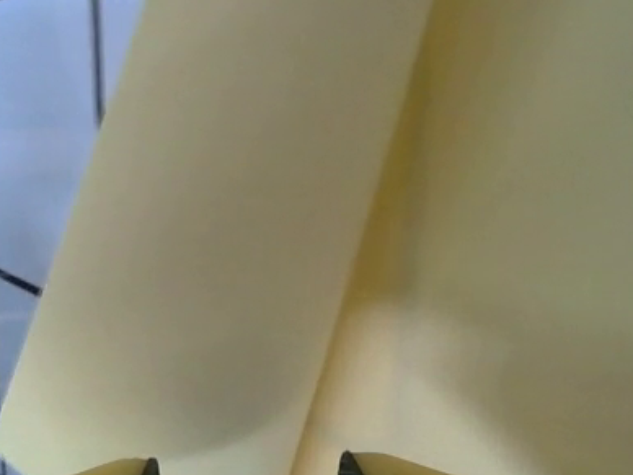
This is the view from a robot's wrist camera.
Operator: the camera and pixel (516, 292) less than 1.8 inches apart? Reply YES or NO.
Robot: NO
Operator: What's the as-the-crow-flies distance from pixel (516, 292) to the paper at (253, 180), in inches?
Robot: My estimate is 1.7 inches.
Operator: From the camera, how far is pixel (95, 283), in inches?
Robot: That's 4.3 inches.
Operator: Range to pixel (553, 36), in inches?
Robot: About 3.6 inches.
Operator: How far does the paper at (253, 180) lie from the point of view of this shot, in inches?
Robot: That's 4.0 inches.
